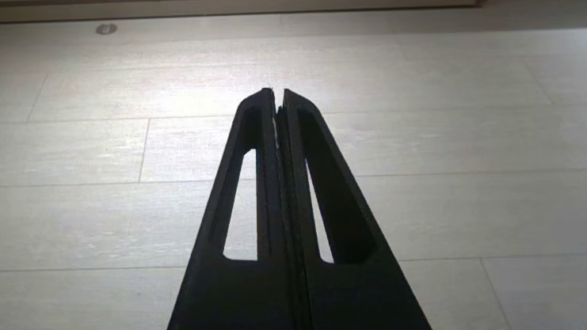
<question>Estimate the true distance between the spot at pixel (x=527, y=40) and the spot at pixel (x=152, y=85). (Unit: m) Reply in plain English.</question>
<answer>They're about 0.99 m apart.</answer>
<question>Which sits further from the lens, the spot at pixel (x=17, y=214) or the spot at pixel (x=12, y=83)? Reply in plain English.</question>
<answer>the spot at pixel (x=12, y=83)</answer>
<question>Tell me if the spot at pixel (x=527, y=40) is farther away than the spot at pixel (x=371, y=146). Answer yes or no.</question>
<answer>Yes.</answer>
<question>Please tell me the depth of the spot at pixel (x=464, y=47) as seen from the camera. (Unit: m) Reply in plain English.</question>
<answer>Depth: 1.40 m.</answer>
